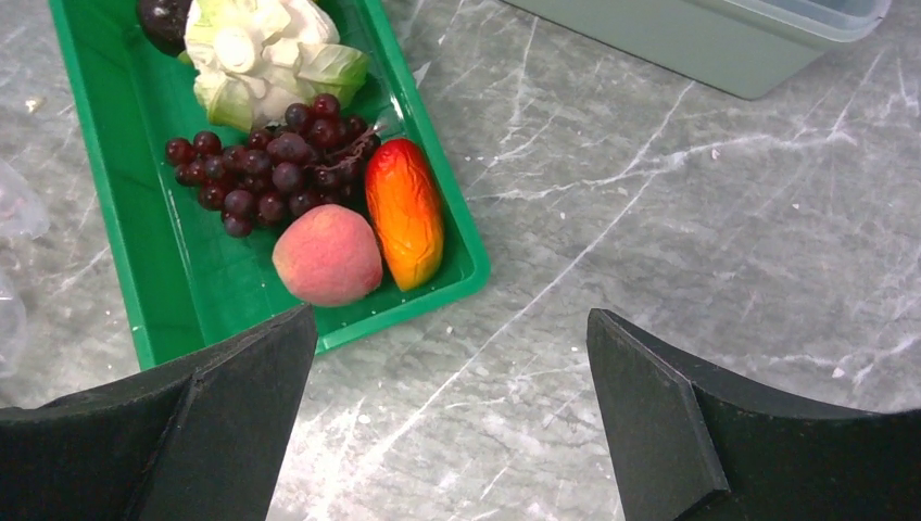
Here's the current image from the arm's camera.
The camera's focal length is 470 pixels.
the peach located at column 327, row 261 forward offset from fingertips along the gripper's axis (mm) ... 121
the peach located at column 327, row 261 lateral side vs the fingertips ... left
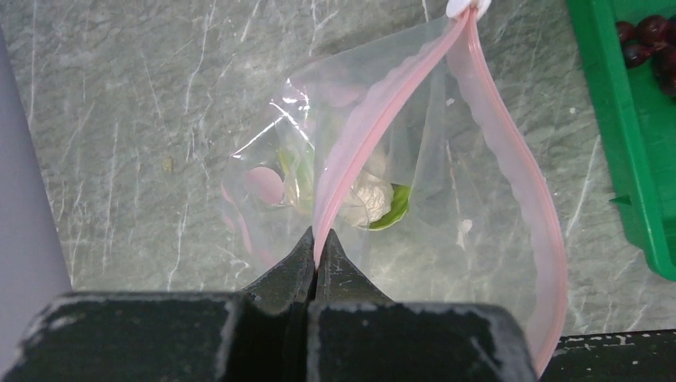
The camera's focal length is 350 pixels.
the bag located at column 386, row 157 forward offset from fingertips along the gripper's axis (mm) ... 173
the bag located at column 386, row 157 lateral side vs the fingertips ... right
